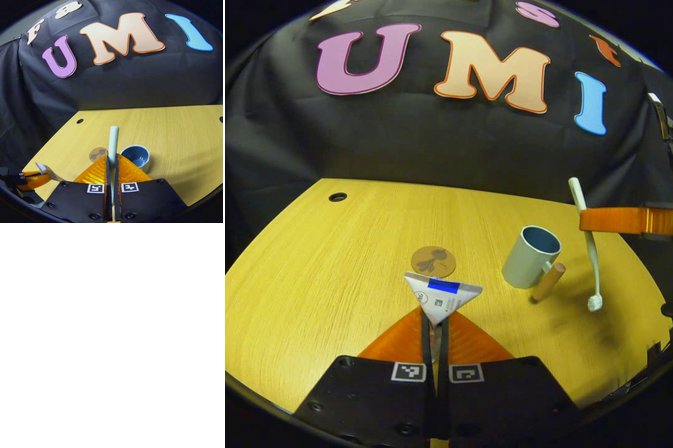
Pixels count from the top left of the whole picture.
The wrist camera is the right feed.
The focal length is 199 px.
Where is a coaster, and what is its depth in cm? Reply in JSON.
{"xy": [433, 262], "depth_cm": 35.6}
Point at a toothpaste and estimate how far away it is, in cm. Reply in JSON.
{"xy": [442, 298], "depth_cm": 11.9}
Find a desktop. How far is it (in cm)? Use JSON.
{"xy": [307, 286], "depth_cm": 26.4}
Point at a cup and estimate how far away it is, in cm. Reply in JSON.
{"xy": [531, 256], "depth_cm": 27.4}
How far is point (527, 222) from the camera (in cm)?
52.4
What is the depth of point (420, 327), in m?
0.11
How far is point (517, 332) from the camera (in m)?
0.24
